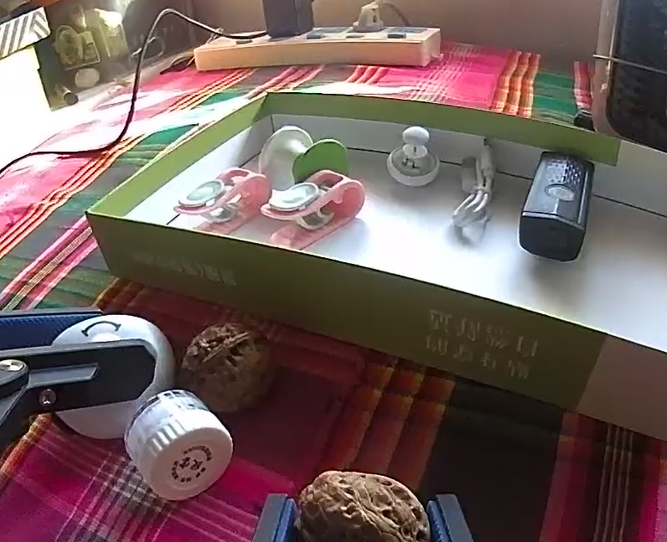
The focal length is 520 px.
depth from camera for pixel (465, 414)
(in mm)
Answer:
149 millimeters
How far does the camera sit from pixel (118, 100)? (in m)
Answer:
0.495 meters
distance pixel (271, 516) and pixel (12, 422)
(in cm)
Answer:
6.4 centimeters
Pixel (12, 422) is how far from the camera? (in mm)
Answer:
98 millimeters
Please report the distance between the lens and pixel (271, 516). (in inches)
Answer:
3.9 inches
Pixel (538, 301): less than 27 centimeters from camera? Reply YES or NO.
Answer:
YES
